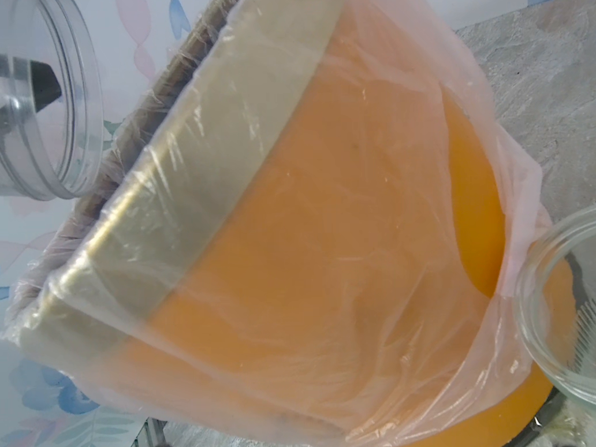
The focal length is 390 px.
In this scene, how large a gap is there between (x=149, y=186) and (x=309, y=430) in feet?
0.44

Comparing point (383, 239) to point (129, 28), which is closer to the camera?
point (383, 239)

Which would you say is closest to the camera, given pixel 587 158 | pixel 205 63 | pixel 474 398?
pixel 205 63

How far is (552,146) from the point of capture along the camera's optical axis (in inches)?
12.67

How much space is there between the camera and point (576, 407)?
211mm

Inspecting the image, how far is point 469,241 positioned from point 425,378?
0.207 feet

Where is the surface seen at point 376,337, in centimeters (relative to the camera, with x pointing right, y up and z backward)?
(3.2, -4.4, -15.3)

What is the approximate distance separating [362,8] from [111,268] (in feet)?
0.36

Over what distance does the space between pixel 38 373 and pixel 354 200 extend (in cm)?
67.6

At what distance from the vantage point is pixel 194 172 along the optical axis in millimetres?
120

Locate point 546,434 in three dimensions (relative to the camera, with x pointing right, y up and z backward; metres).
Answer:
(0.160, -0.127, -0.218)

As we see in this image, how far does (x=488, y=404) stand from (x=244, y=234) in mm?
145

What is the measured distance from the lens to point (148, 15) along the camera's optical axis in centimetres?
64.8

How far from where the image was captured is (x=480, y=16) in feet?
1.74

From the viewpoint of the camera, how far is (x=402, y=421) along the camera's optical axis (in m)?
0.18

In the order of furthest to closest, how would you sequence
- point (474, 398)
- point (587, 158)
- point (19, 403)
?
1. point (19, 403)
2. point (587, 158)
3. point (474, 398)

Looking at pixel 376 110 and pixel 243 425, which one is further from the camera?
pixel 243 425

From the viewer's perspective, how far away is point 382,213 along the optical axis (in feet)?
0.45

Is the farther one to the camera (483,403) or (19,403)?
(19,403)

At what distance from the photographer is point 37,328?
0.14 meters

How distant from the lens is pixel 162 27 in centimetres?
65.8

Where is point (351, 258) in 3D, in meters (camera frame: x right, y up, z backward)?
(0.020, -0.012, -0.137)

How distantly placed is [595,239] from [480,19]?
490 millimetres
